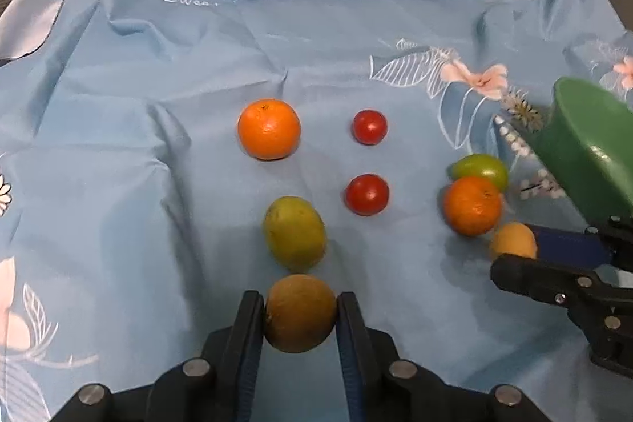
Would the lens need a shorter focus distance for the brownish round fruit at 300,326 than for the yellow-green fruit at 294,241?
yes

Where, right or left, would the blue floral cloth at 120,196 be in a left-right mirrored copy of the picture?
right

